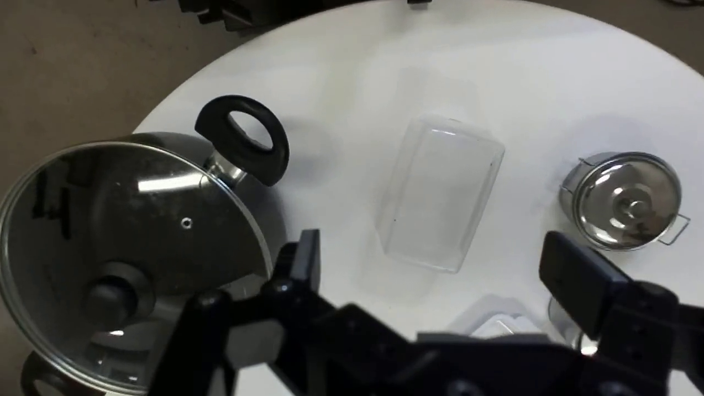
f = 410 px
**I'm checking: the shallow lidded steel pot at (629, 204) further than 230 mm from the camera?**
Yes

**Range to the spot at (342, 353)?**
About 86 mm

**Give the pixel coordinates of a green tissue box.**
Not in view

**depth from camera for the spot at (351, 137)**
About 431 mm

